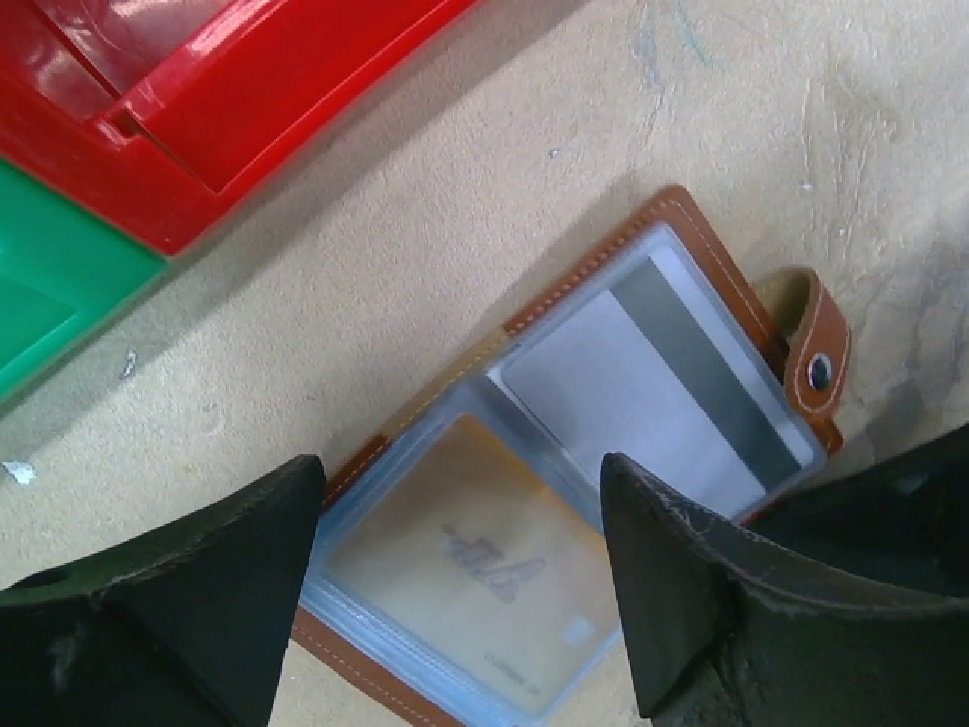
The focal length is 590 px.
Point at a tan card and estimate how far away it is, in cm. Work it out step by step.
Pixel: (471, 583)
Endpoints: (427, 644), (560, 498)
Apparent size = √((560 − 427)² + (644 − 498)²) = 197 px
True size ≈ 5.6 cm
Distance = focal length × true size / apparent size = 590 × 5.6 / 197 = 16.8 cm
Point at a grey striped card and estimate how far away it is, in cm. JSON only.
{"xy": [651, 379], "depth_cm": 16.2}
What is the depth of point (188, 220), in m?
0.103
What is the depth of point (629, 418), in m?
0.164
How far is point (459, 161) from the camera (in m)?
0.147
